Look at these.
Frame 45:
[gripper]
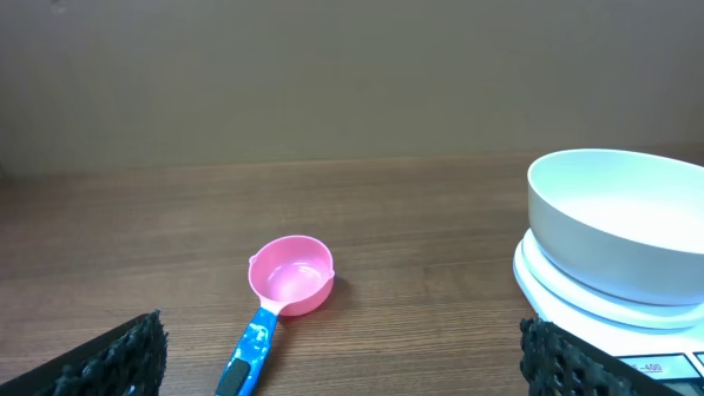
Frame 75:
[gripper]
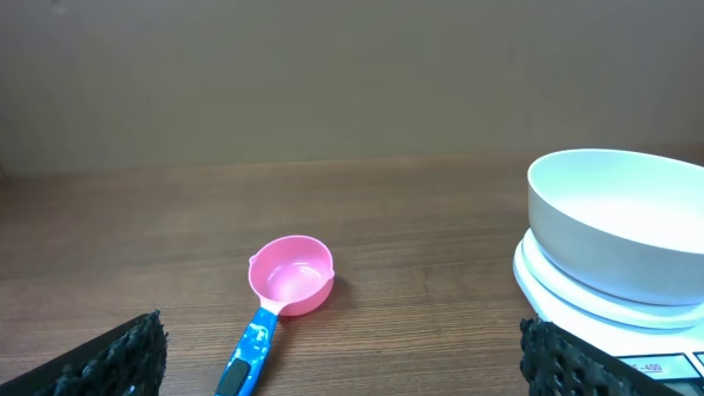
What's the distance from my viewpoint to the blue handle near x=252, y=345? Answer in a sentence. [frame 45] The distance between the lens and the blue handle near x=252, y=345 is 27.8 centimeters.
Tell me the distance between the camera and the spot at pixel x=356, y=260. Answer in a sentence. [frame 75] The camera sees the spot at pixel x=356, y=260 at a depth of 39.4 centimeters.
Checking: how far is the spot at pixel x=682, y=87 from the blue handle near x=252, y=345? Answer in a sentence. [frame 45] The spot at pixel x=682, y=87 and the blue handle near x=252, y=345 sit about 72.3 centimeters from each other.
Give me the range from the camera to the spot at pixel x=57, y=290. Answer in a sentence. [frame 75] The camera sees the spot at pixel x=57, y=290 at a depth of 36.6 centimeters.
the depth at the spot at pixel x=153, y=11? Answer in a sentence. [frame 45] Measured from the camera, the spot at pixel x=153, y=11 is 51.5 centimeters away.
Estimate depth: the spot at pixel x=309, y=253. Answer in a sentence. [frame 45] The depth of the spot at pixel x=309, y=253 is 35.7 centimeters.
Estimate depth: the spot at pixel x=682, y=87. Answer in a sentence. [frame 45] The depth of the spot at pixel x=682, y=87 is 59.1 centimeters.
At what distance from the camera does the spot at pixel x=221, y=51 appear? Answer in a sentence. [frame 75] The camera sees the spot at pixel x=221, y=51 at a depth of 54.3 centimeters.
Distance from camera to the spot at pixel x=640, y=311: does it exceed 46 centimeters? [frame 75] Nope
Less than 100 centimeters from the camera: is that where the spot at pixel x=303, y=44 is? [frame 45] Yep
